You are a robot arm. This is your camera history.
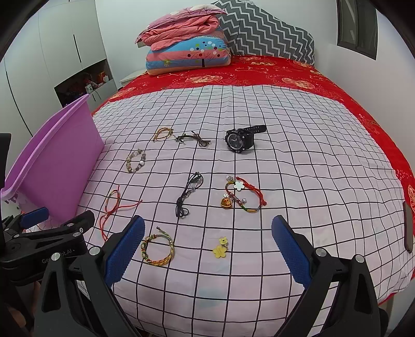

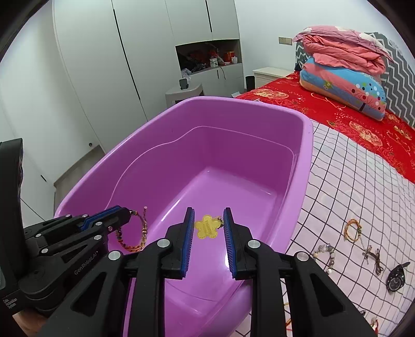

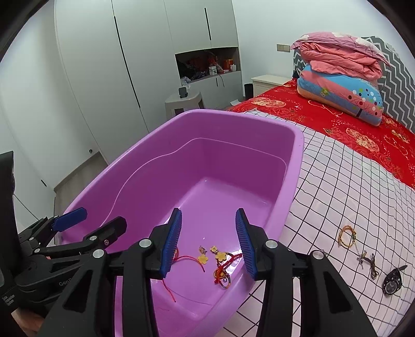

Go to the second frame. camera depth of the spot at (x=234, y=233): 9.0 centimetres.
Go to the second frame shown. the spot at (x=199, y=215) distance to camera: 32.8 centimetres.
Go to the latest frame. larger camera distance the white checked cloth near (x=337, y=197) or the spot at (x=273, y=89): The spot at (x=273, y=89).
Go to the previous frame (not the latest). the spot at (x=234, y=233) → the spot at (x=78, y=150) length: 218.2 centimetres.
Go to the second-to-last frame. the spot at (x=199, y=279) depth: 23.8 centimetres.
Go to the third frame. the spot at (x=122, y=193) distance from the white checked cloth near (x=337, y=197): 50.0 centimetres.
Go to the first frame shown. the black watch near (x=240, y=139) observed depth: 34.3 centimetres.
